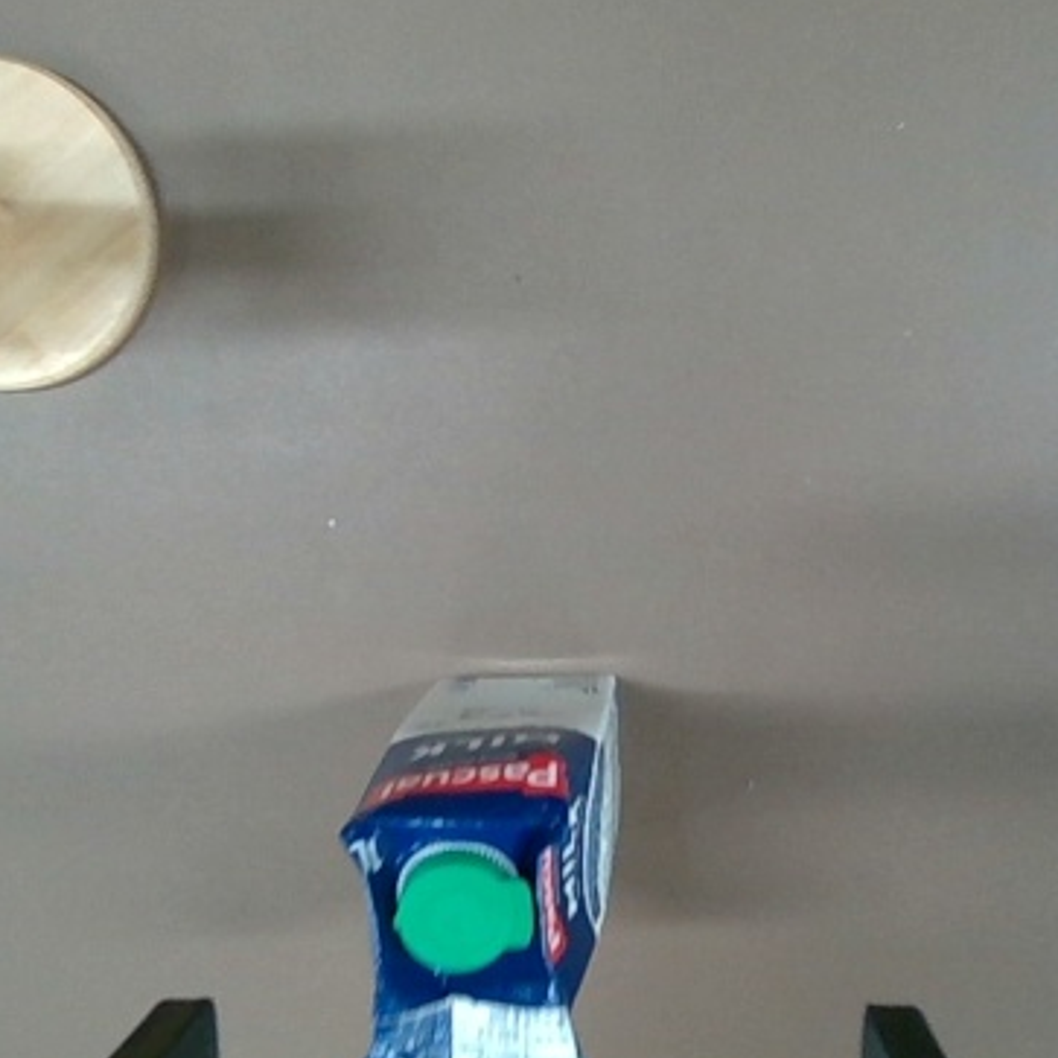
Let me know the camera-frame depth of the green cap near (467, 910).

0.294 m.

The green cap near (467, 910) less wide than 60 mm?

Yep

